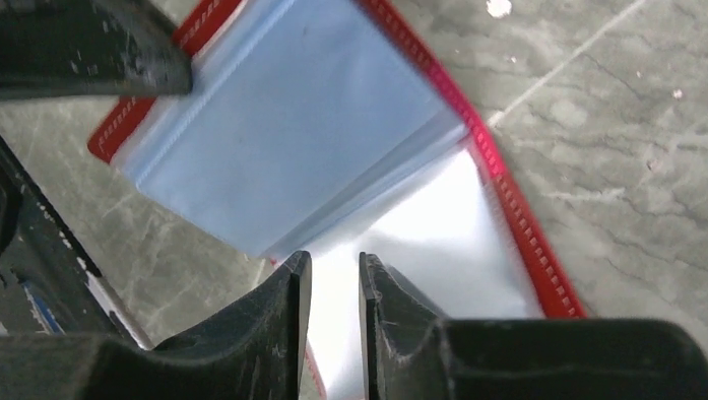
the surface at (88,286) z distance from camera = 27.9 cm
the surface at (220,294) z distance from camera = 21.2 cm
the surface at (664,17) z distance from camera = 11.4 cm
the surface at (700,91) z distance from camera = 11.1 cm
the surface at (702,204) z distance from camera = 11.2 cm
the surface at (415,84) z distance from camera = 12.9 cm
